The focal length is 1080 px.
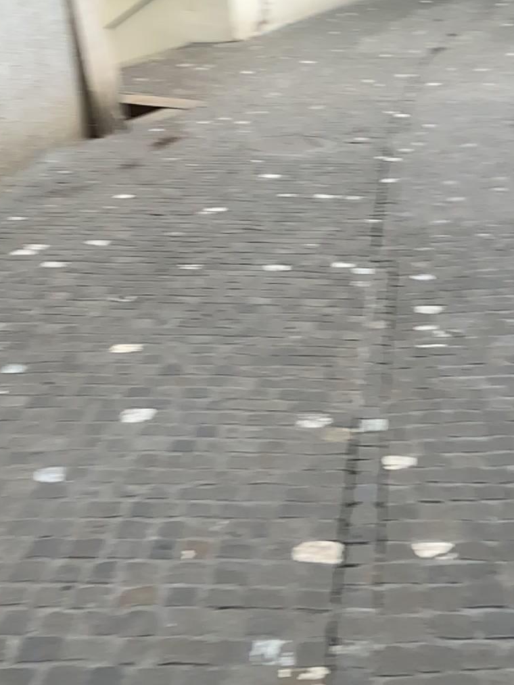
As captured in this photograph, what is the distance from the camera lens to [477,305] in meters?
4.59

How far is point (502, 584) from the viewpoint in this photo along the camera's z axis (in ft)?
8.70

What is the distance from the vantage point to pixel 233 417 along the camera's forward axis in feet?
12.1

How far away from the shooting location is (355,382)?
392 cm

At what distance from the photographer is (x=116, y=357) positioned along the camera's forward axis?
422cm

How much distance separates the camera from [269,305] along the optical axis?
4735 mm

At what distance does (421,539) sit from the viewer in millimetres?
2888

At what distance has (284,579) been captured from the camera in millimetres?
2746

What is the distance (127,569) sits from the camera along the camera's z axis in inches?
111
